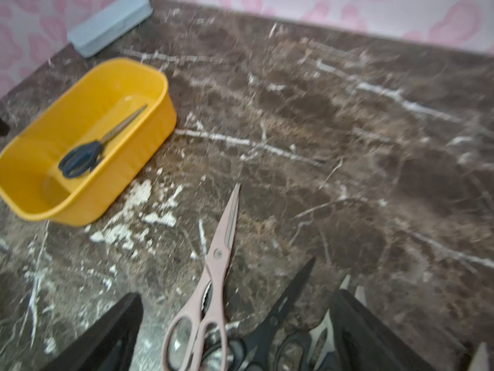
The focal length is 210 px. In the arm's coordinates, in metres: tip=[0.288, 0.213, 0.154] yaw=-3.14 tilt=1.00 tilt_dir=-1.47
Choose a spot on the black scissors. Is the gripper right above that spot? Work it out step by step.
Black scissors: pixel (257, 342)
Spot straight below the gripper: (254, 311)
Error right in the picture ≈ 0.001 m
Error up in the picture ≈ -0.025 m
Picture right, in the arm's axes = (cos(yaw), sin(yaw)) = (cos(-3.14), sin(-3.14)) = (-1.000, -0.002)
Picture up, in the arm's axes = (-sin(yaw), cos(yaw)) = (0.002, -1.000)
Move = error right * picture right + error up * picture up = 0.001 * (-1.000, -0.002) + (-0.025) * (0.002, -1.000) = (-0.001, 0.025) m
New position = tip + move = (0.288, 0.213) + (-0.001, 0.025) = (0.287, 0.238) m
Length of the move = sqrt((-0.001)^2 + 0.025^2) = 0.025 m
Lined up (within 0.02 m)? 0.025 >= 0.02, so no
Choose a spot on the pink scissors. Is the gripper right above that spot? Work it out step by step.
Pink scissors: pixel (219, 251)
Spot straight below the gripper: (254, 311)
Error right in the picture ≈ -0.037 m
Error up in the picture ≈ 0.055 m
Picture right, in the arm's axes = (cos(yaw), sin(yaw)) = (cos(-3.14), sin(-3.14)) = (-1.000, -0.002)
Picture up, in the arm's axes = (-sin(yaw), cos(yaw)) = (0.002, -1.000)
Move = error right * picture right + error up * picture up = -0.037 * (-1.000, -0.002) + 0.055 * (0.002, -1.000) = (0.037, -0.055) m
New position = tip + move = (0.288, 0.213) + (0.037, -0.055) = (0.325, 0.158) m
Length of the move = sqrt(0.037^2 + (-0.055)^2) = 0.066 m
Lined up (within 0.02 m)? 0.066 >= 0.02, so no
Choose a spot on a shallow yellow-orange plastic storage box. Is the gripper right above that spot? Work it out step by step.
Shallow yellow-orange plastic storage box: pixel (123, 84)
Spot straight below the gripper: (254, 311)
Error right in the picture ≈ -0.219 m
Error up in the picture ≈ 0.328 m
Picture right, in the arm's axes = (cos(yaw), sin(yaw)) = (cos(-3.14), sin(-3.14)) = (-1.000, -0.002)
Picture up, in the arm's axes = (-sin(yaw), cos(yaw)) = (0.002, -1.000)
Move = error right * picture right + error up * picture up = -0.219 * (-1.000, -0.002) + 0.328 * (0.002, -1.000) = (0.220, -0.328) m
New position = tip + move = (0.288, 0.213) + (0.220, -0.328) = (0.508, -0.115) m
Length of the move = sqrt(0.220^2 + (-0.328)^2) = 0.395 m
Lined up (within 0.02 m)? 0.395 >= 0.02, so no
